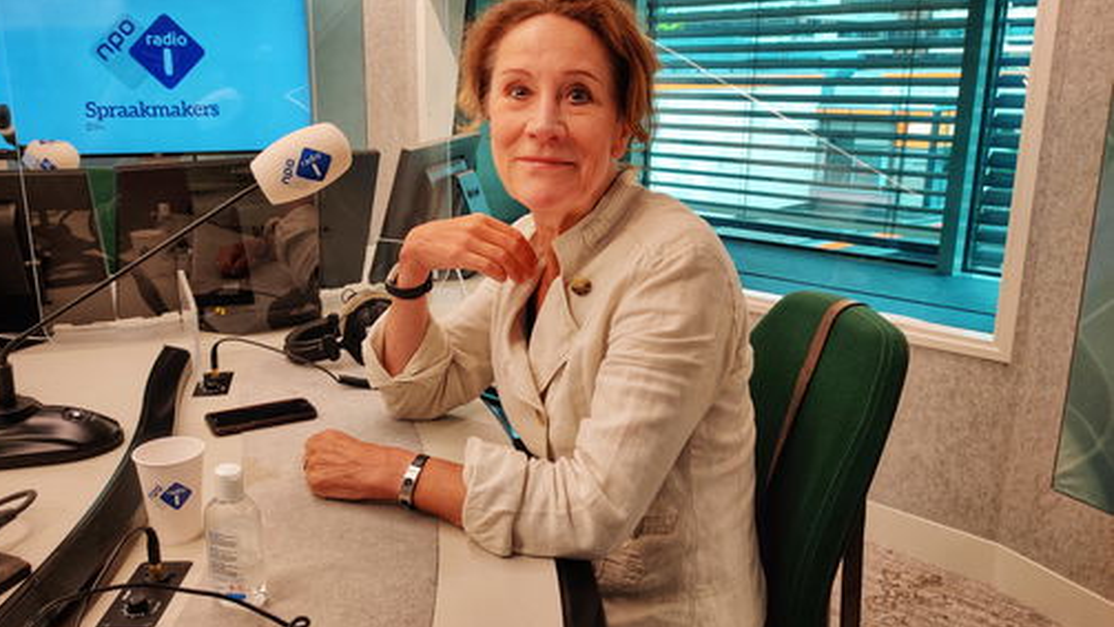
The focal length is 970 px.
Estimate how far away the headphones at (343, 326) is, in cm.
165.3
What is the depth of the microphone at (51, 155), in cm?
203.0
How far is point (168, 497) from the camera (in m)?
0.959
